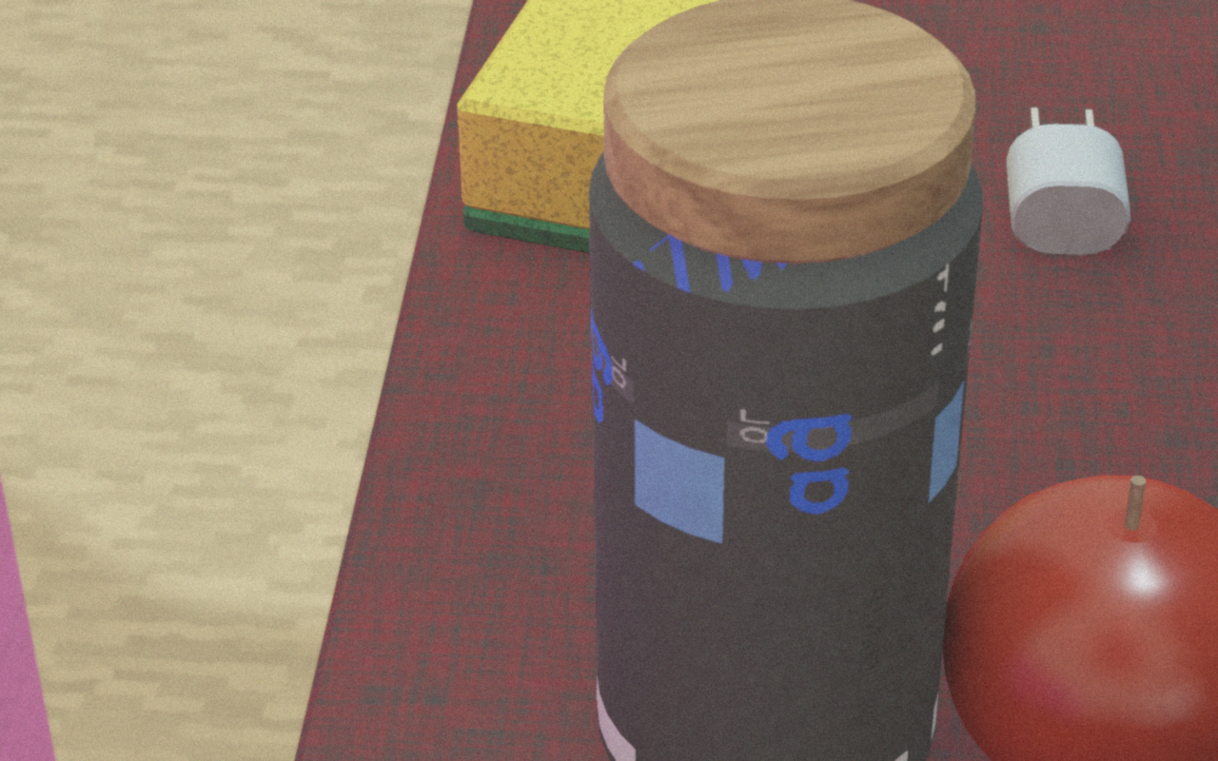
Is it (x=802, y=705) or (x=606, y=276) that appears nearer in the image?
(x=606, y=276)

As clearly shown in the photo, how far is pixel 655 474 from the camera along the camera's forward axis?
43.7 cm

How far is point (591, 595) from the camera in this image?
536 mm

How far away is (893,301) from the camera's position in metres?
0.41

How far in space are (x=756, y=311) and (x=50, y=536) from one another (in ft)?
4.93

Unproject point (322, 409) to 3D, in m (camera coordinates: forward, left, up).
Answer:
(1.956, 0.204, -0.021)

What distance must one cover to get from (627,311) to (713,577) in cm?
4.9

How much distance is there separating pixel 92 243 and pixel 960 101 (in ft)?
5.79

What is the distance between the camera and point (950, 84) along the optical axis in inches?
16.41

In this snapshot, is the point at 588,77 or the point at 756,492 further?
the point at 588,77

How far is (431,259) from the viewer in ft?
2.05

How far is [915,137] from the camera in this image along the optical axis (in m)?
0.41

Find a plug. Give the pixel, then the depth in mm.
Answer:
(1068, 188), 611 mm

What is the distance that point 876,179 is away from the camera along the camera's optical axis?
39.9 cm

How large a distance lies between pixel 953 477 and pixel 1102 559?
3.1cm

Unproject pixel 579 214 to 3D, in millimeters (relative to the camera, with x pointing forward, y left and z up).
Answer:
(618, 7, 37)

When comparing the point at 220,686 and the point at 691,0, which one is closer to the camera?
the point at 691,0

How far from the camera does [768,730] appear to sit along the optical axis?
0.46 meters
